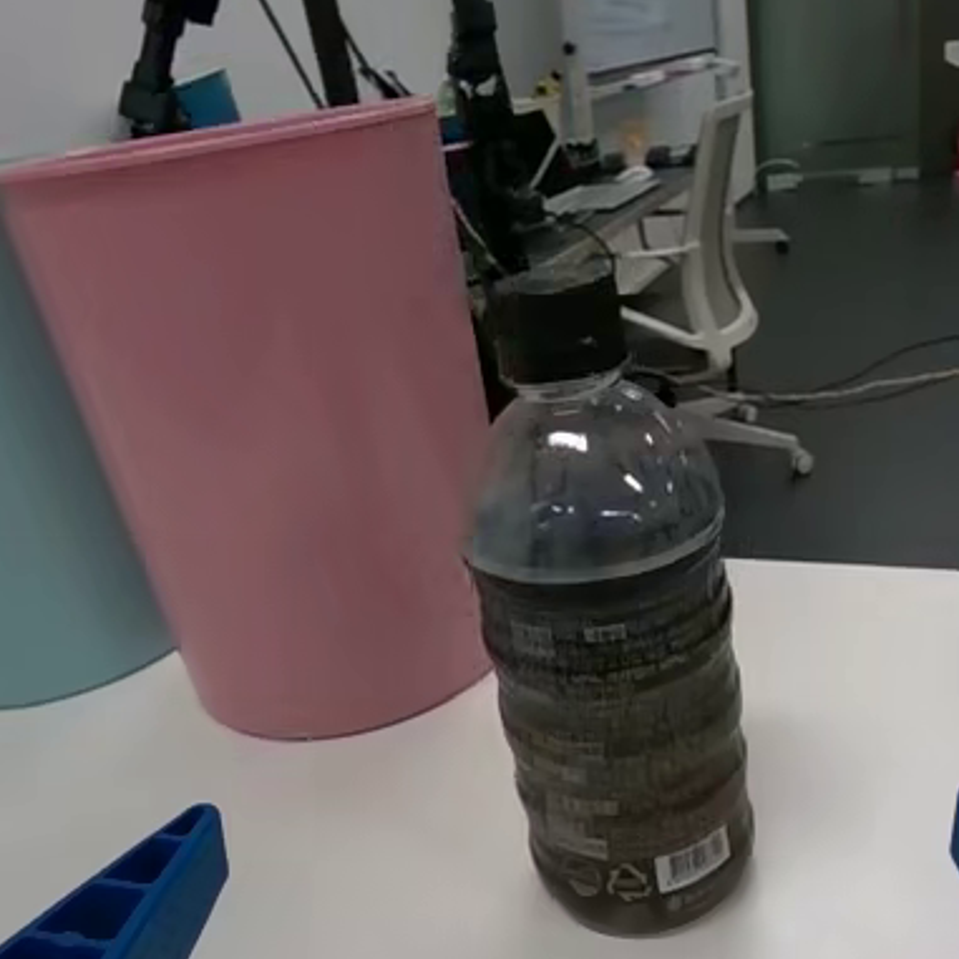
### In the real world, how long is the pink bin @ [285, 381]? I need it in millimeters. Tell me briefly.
around 220 mm

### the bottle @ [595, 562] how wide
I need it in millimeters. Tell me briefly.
64 mm, roughly.

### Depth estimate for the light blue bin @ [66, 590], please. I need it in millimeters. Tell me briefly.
The light blue bin @ [66, 590] sits about 431 mm away.

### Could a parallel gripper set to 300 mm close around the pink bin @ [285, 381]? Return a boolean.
True

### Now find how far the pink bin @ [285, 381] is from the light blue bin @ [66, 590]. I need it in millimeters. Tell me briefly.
approx 183 mm

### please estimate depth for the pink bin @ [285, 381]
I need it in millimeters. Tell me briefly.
It's 324 mm away.

